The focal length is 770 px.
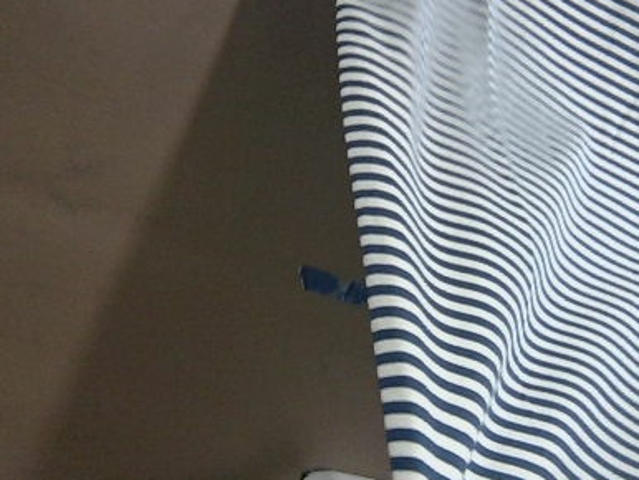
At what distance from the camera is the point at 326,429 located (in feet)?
1.166

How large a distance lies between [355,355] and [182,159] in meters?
0.117

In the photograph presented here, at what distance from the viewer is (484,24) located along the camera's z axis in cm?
33.3

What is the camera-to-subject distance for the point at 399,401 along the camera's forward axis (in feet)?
0.610

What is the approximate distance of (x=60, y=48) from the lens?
0.321 metres

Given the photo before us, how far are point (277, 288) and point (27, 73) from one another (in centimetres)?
13.7

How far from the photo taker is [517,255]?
0.914 ft

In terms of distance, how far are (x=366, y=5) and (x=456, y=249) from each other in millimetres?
106

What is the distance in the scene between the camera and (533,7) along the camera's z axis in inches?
13.55

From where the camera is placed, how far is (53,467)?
1.114 ft

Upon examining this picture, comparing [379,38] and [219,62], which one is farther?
[219,62]

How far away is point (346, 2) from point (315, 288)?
126 millimetres

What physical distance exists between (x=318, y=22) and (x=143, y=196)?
10.7 centimetres

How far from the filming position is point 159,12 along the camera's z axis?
32.5cm

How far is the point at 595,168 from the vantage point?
0.355 meters

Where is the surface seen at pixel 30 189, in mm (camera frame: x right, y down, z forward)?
(-119, -21, 325)

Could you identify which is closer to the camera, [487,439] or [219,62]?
[487,439]

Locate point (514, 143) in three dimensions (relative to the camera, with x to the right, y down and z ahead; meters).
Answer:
(0.085, -0.042, 0.332)

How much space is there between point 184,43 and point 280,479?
0.650 ft

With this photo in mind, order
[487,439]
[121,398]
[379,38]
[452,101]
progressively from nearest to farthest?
1. [487,439]
2. [379,38]
3. [452,101]
4. [121,398]

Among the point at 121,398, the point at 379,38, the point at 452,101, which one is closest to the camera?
the point at 379,38

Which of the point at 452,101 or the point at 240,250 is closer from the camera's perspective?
the point at 452,101

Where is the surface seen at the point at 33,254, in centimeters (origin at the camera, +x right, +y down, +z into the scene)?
(-11.9, 0.6, 32.8)
